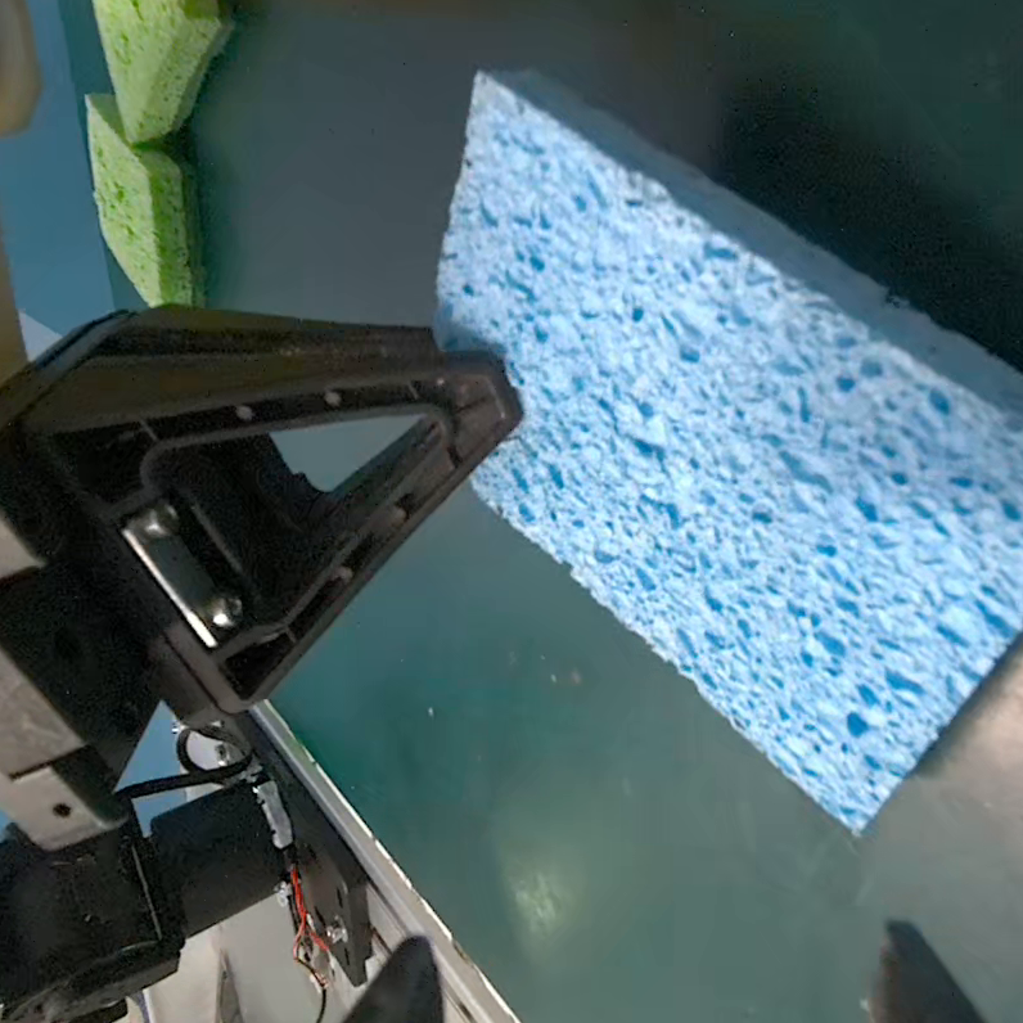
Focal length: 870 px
Q: If a depth image from this camera shows near things brighter, would the light blue sponge @ column 825, row 499 appear darker than the green sponge @ column 165, row 22?
A: no
Q: Going to the green sponge @ column 165, row 22 after the light blue sponge @ column 825, row 499, would the gripper head left or right?
A: left
Q: Suppose the green sponge @ column 165, row 22 gets towed away from the light blue sponge @ column 825, row 499. Which side of the green sponge @ column 165, row 22 is at the back, right or left?
A: right
